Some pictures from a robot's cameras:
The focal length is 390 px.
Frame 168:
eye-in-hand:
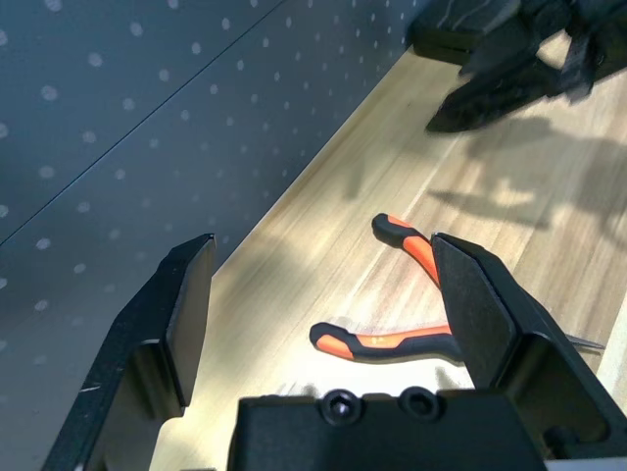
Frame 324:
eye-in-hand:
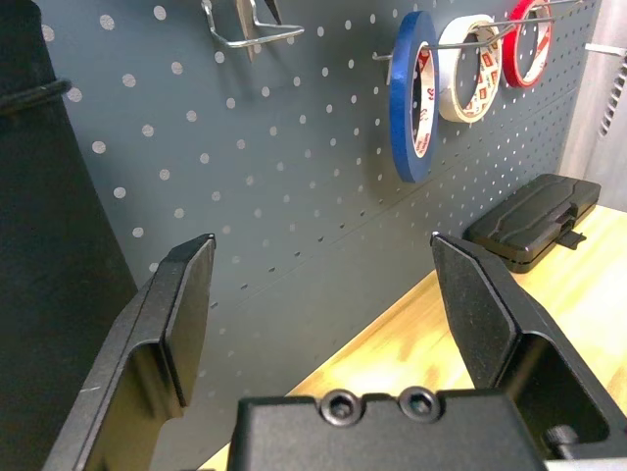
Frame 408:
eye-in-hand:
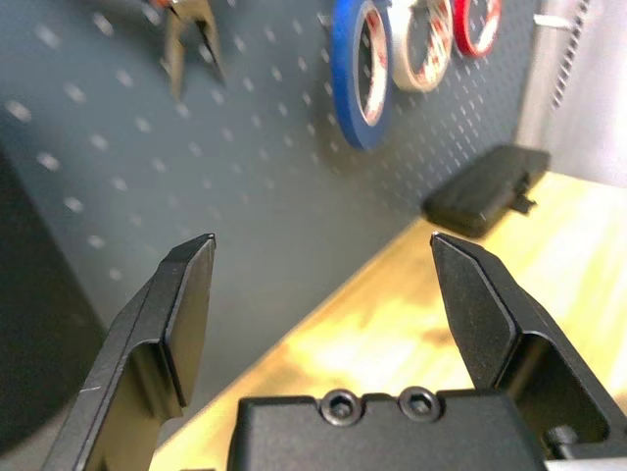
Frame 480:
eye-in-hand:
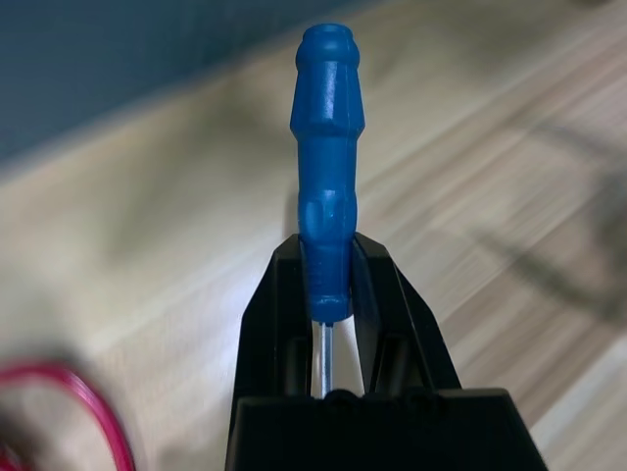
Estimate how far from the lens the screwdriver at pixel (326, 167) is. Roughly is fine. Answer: 12 cm
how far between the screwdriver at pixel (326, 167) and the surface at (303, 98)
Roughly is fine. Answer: 2 cm
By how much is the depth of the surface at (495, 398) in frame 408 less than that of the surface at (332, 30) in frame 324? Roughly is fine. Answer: 17 cm
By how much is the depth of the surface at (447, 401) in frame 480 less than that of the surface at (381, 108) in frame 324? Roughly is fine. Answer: 23 cm
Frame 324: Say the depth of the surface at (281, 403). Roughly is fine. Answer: 6 cm
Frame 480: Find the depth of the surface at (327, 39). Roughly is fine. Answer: 11 cm
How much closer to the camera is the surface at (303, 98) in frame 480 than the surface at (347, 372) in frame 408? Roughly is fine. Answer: 18 cm
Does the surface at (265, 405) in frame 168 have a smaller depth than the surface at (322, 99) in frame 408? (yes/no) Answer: yes
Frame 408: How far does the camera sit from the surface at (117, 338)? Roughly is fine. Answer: 8 cm
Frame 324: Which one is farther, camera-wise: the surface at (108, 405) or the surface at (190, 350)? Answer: the surface at (190, 350)
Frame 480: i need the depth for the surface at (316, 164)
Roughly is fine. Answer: 12 cm
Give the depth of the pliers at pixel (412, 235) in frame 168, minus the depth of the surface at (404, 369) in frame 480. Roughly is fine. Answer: 19 cm
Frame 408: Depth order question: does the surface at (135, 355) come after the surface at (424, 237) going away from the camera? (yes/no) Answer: no
